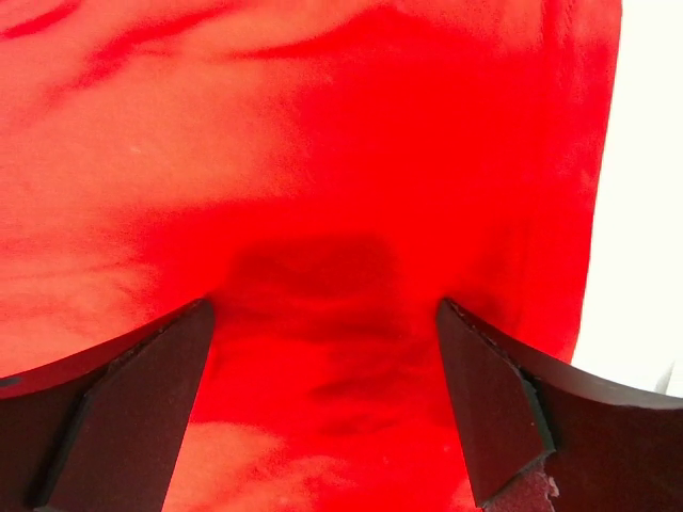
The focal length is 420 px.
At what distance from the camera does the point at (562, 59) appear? It's about 119 millimeters away.
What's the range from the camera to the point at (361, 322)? Around 145 millimeters.
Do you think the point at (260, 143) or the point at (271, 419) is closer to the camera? the point at (260, 143)
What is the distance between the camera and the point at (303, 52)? Roughly 116 millimeters.
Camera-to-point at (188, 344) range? I'd estimate 126 millimeters.
